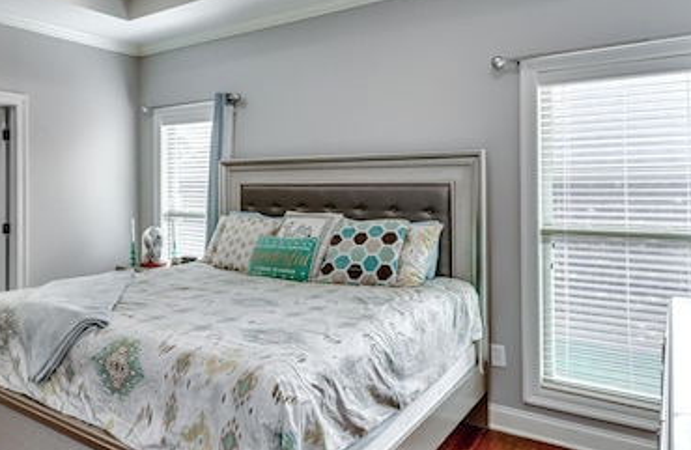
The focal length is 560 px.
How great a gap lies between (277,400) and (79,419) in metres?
0.83

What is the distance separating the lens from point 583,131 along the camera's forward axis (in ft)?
10.3

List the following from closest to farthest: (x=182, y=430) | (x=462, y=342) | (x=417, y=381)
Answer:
(x=182, y=430) < (x=417, y=381) < (x=462, y=342)

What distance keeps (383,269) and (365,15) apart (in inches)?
67.6

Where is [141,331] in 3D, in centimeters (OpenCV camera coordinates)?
(-71, 37, 188)

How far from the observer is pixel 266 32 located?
407cm

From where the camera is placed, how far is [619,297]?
3114mm

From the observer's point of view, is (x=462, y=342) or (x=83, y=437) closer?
(x=83, y=437)

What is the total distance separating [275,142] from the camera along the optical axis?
4.08 metres

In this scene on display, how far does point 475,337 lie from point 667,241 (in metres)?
1.01

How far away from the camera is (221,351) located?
5.57 ft

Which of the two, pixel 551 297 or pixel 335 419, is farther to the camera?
pixel 551 297

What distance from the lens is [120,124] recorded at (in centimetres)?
463

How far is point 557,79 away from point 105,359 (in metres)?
2.63

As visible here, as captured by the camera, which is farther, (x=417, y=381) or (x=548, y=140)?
(x=548, y=140)

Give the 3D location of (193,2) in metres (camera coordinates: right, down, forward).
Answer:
(-1.04, -1.52, 3.64)

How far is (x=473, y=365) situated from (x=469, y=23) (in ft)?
6.30

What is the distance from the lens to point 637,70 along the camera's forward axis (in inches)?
117

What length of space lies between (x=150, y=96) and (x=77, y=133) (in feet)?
2.53

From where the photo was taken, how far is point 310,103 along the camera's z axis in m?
3.91

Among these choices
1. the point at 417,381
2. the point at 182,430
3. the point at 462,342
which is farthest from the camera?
the point at 462,342

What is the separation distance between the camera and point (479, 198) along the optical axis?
10.9ft

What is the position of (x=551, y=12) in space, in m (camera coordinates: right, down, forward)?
(1.06, -1.14, 3.15)
